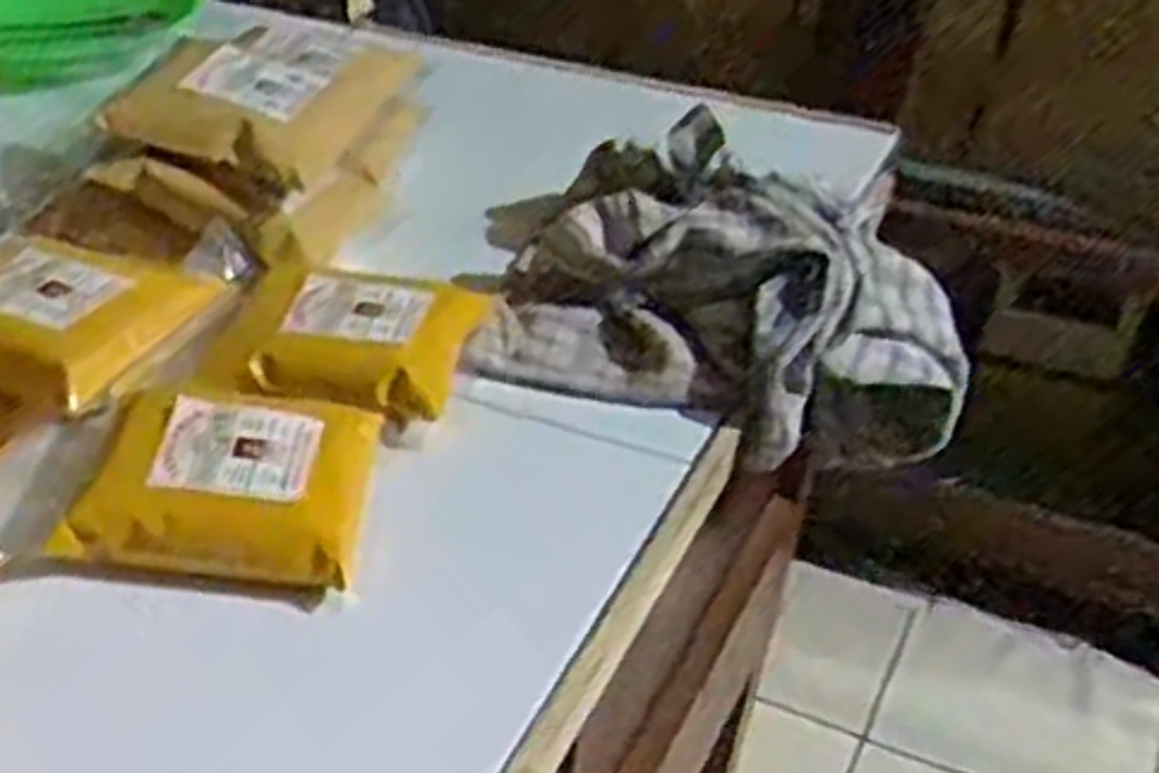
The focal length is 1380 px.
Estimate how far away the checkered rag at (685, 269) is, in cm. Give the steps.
Edge pixels: (487, 210), (971, 379)
Real span ≈ 26.1 cm
Span in pixels = √((971 - 487)² + (379 - 210)²) = 513 px
Distance from the camera = focal length × real span / span in pixels = 1380 × 26.1 / 513 = 70.2 cm
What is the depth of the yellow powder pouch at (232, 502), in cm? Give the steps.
Edge pixels: (51, 533), (355, 569)
Real span ≈ 12.9 cm
Span in pixels = √((355 - 51)² + (569 - 533)²) = 306 px
Distance from the camera = focal length × real span / span in pixels = 1380 × 12.9 / 306 = 58.2 cm
